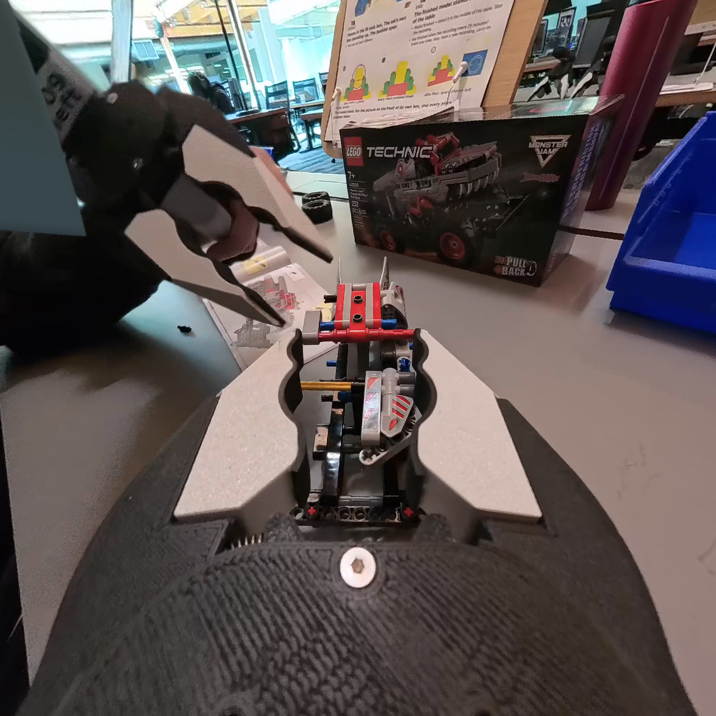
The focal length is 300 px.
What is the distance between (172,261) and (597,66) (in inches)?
67.89

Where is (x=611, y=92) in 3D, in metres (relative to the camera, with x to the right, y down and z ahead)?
(0.303, -0.318, 0.360)

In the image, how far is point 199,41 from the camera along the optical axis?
4.41 m

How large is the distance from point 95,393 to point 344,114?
1.776ft

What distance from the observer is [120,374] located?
0.972 feet

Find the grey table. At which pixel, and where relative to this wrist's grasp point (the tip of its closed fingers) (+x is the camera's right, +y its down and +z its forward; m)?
(523, 387), offset (0.121, 0.036, 0.068)

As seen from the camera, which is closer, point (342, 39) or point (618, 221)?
point (618, 221)

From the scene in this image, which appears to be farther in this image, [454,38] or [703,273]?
[454,38]

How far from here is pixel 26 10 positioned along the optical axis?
3.52 meters

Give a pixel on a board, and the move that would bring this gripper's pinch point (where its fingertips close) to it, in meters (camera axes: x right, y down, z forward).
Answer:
(418,58), offset (0.082, -0.391, 0.254)

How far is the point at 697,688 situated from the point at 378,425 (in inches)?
5.91

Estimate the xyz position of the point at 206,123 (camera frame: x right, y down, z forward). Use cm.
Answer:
(-8.1, -12.6, 16.1)

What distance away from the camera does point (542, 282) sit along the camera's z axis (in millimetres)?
306

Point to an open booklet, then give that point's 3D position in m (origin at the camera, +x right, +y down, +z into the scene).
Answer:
(279, 286), at (-0.098, -0.088, 0.373)

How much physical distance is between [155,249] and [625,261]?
32.4cm

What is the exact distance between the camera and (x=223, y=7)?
3945mm

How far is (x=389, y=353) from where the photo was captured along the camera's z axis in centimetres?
16.4

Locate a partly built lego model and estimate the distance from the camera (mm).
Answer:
(356, 310), 161 mm

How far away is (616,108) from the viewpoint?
0.850ft

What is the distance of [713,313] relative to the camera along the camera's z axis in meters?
0.21

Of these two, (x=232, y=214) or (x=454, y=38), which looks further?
(x=454, y=38)
